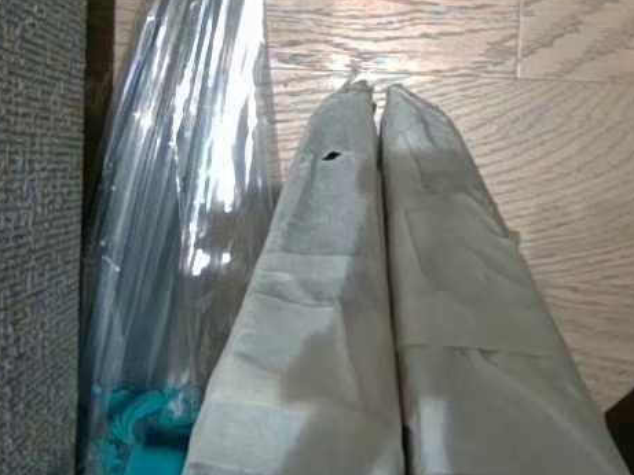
Let me check the distance from the spot at pixel <160, 118> to the umbrella seen at <193, 135>.
2.4 cm
What depth does the camera see the spot at pixel <224, 132> at?
52.6 cm
In this picture, how far from the camera is the umbrella seen at <193, 135>?
52.3 cm
From where this photo was taken, how far away is the spot at pixel <160, 118>?
52.9 cm
Depth to the spot at pixel <542, 180>, please.
58.6 cm
depth from camera for the spot at pixel <88, 361>
52.4 cm
How far away from the viewer does the spot at pixel <180, 203> sit?
51.8 cm
